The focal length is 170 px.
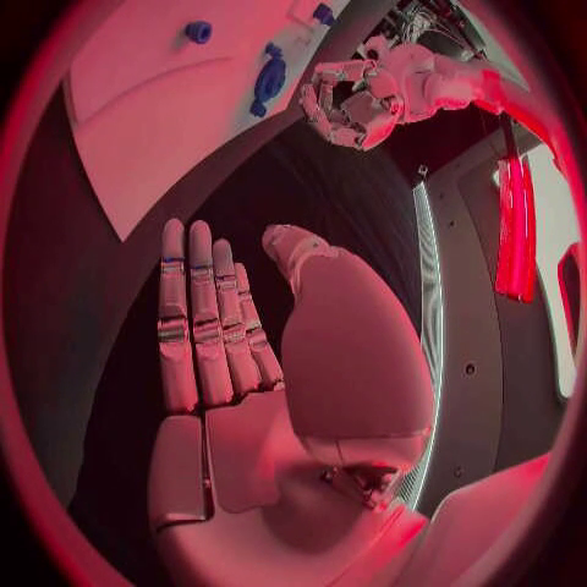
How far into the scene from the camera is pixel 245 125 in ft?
0.688

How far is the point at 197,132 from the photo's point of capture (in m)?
0.139

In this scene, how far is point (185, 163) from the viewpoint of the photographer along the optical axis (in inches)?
5.85

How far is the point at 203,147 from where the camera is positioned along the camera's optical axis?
162mm

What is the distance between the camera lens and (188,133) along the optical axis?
0.423 feet

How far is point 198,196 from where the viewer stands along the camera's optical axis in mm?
249

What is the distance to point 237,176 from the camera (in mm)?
312

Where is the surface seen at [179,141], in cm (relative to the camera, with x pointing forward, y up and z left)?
(12.3, 13.1, 11.9)

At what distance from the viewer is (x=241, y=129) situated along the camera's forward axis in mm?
208

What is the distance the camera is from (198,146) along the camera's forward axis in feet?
0.502

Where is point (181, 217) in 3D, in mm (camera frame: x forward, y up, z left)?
(230, 103, 182)
